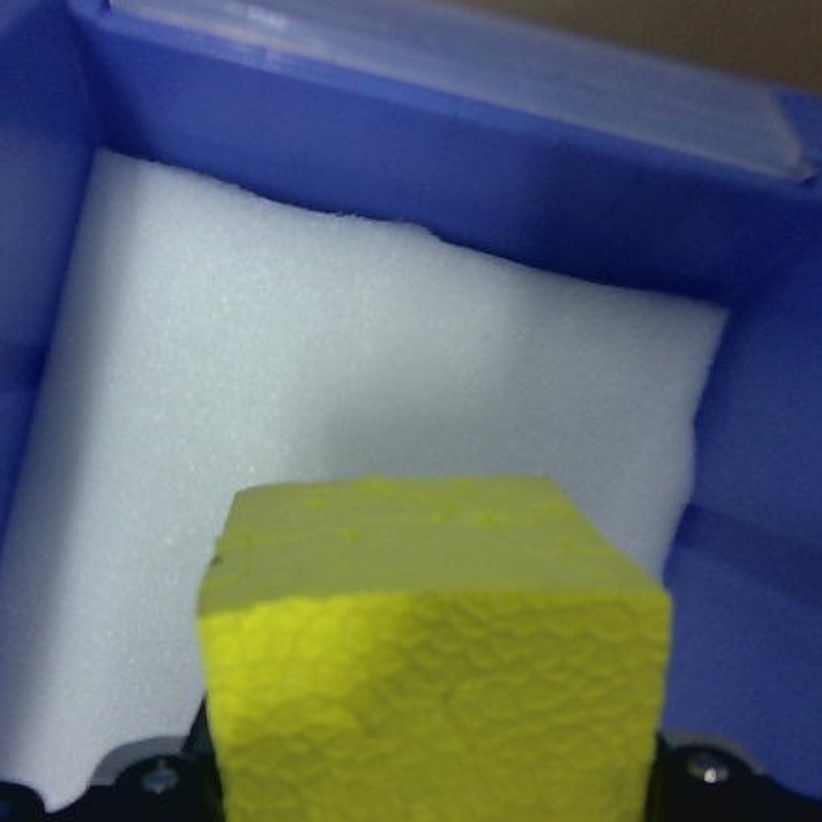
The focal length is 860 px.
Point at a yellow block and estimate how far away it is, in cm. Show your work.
Location: (433, 649)
Edge pixels: (204, 649), (666, 649)
Apparent span = 666 − 204 = 462 px
Real span ≈ 6.2 cm
Distance from the camera = focal length × real span / apparent span = 860 × 6.2 / 462 = 11.5 cm
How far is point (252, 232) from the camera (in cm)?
23.3
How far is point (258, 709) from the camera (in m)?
0.12
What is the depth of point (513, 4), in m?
0.26
